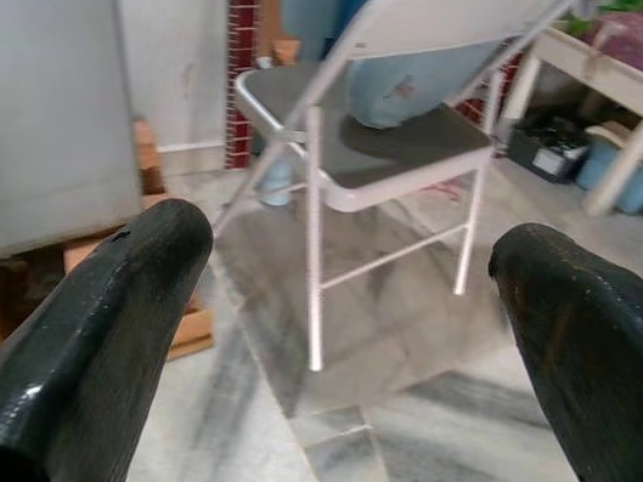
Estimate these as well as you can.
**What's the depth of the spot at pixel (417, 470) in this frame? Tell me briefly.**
Looks like 86.7 cm.

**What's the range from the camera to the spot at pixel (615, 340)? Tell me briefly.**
Around 6.9 cm.

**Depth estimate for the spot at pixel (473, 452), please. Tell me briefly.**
About 90.4 cm from the camera.

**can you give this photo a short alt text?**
folding chair on a tiled floor, seen between dark gripper fingers

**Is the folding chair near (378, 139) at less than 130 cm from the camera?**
yes

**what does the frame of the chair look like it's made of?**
it looks like painted metal.

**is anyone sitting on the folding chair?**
no, nobody is sitting on it.

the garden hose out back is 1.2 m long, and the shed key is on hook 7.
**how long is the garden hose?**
1.2 m

